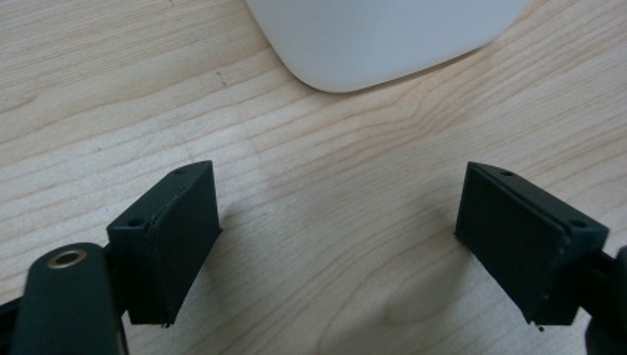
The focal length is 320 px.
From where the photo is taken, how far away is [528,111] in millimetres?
124

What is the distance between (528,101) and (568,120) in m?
0.016

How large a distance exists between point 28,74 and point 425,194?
0.163m

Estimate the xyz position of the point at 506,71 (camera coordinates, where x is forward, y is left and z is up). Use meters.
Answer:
(0.133, -0.080, 0.044)

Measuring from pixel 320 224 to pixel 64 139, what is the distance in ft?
0.325

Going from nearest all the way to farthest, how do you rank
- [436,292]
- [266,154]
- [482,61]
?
[436,292]
[266,154]
[482,61]

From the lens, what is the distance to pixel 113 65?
13.3 centimetres

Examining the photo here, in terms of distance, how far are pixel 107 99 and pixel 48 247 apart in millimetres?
58

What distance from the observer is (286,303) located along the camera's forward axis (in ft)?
0.303

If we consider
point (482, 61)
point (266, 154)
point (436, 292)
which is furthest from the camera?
point (482, 61)

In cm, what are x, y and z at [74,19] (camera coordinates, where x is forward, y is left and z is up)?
(14.5, 10.9, 7.2)

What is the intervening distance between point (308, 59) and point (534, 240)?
0.089 meters

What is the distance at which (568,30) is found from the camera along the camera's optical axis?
0.473ft

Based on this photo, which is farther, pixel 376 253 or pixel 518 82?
pixel 518 82

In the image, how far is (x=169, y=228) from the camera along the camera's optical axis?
0.067 metres

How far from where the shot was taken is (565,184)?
0.110 metres

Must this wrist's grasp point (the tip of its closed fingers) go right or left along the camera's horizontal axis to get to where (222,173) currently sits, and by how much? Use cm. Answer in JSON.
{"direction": "left", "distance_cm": 4.1}

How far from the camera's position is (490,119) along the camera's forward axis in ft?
0.401

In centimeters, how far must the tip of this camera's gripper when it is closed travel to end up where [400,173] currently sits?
2.0

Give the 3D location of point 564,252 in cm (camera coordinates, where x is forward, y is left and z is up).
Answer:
(5.9, -4.6, -1.4)

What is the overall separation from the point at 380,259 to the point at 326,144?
45 millimetres

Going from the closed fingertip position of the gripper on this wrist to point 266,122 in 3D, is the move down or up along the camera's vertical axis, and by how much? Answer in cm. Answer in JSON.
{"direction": "up", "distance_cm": 2.3}

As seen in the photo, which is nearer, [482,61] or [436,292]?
[436,292]

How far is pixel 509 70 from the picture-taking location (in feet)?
0.437

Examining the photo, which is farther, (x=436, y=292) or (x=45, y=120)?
(x=45, y=120)

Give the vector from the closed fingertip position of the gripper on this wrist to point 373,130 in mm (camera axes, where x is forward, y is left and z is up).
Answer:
(8, -12, 19)

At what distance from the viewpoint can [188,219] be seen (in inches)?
2.97
